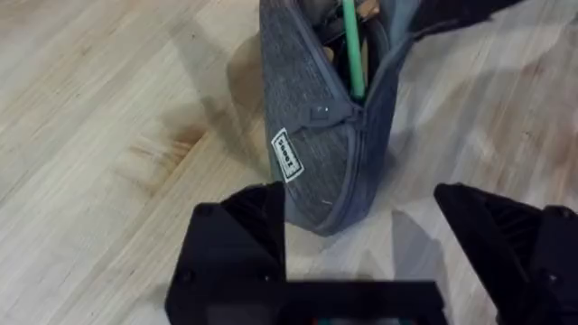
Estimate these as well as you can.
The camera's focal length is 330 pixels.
Estimate depth: the surface at (108, 134). Tell me briefly.

The depth is 28.6 centimetres.

Estimate depth: the surface at (207, 138). Tell me briefly.

The depth is 29.2 centimetres.

Estimate depth: the surface at (125, 15). Tell me briefly.

The depth is 33.5 centimetres.

Estimate depth: the surface at (358, 57). Tell me briefly.

The depth is 27.0 centimetres.

Estimate depth: the surface at (27, 72). Tell me briefly.

The depth is 30.2 centimetres.

